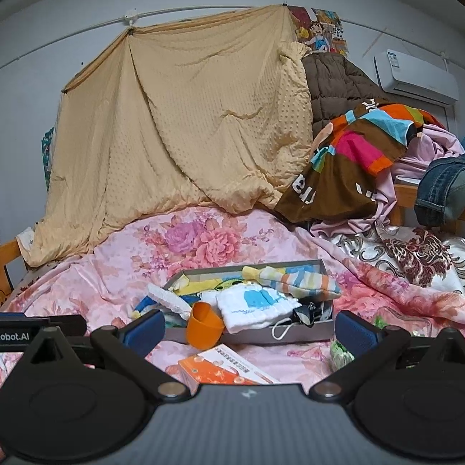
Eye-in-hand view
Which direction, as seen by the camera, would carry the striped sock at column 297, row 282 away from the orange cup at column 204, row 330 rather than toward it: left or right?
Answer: Right.
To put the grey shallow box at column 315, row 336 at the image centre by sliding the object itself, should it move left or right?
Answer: Left.
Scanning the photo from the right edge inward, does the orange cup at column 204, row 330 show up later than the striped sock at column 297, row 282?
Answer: Yes.
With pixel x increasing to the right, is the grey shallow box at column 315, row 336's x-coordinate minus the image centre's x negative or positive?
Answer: Positive.
